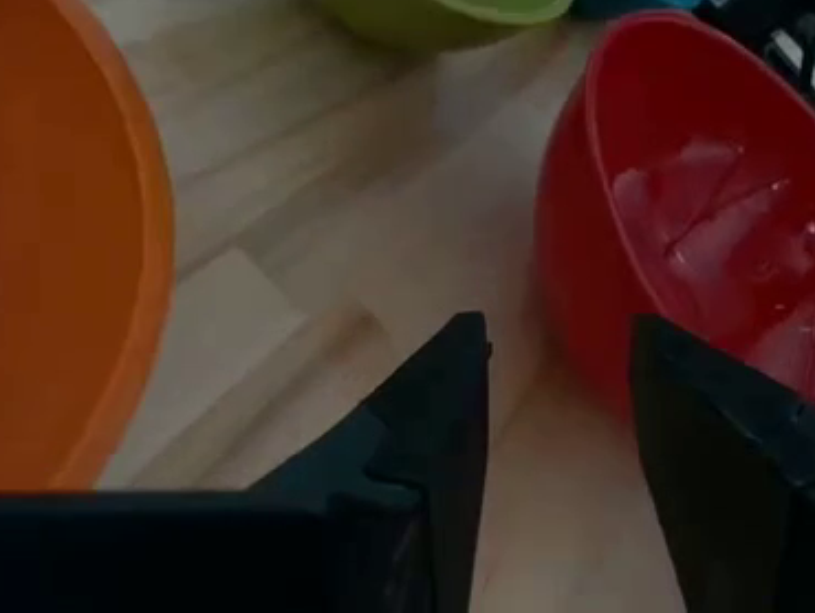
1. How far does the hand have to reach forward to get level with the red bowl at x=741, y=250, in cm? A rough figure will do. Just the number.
29
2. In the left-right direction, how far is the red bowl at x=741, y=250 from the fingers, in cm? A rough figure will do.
right by 13
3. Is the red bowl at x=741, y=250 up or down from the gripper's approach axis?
down
